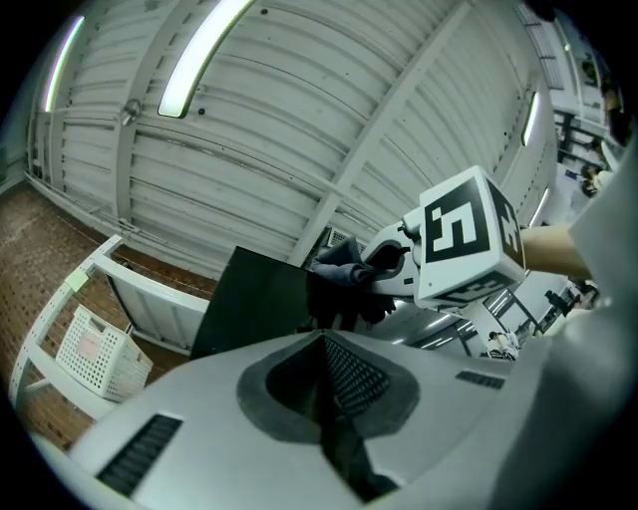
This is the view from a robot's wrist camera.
closest to lens, the point at [383, 204] or the point at [268, 134] - The point at [268, 134]
the point at [341, 197] depth - 114.6 cm
distance from the point at [268, 134] to the point at [335, 239] - 103.0 cm
the point at [313, 180] depth (from camera) - 121.4 cm
depth reading for the point at [242, 194] - 119.5 cm
the point at [197, 164] depth value - 96.0 cm
camera range to the point at [335, 239] - 129.0 cm
spatial distance the point at [197, 164] to the point at [341, 197] - 126.9 cm
